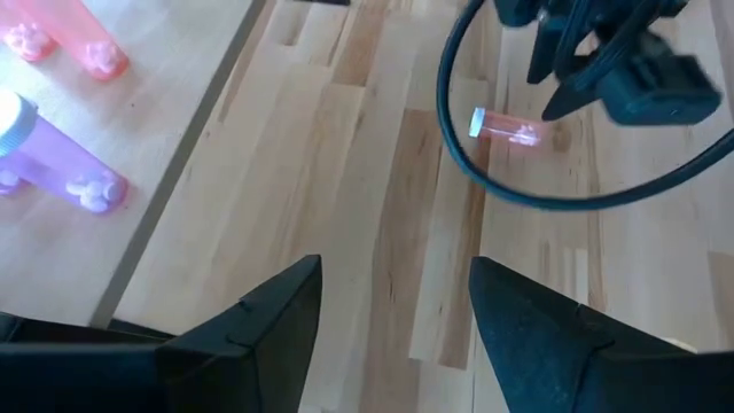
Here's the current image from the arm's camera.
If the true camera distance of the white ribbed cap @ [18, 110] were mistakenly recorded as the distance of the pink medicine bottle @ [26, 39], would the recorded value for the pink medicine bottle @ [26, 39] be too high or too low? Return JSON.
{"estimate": "too low"}
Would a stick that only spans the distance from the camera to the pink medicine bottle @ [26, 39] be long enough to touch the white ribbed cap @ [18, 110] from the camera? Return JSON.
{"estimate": "yes"}
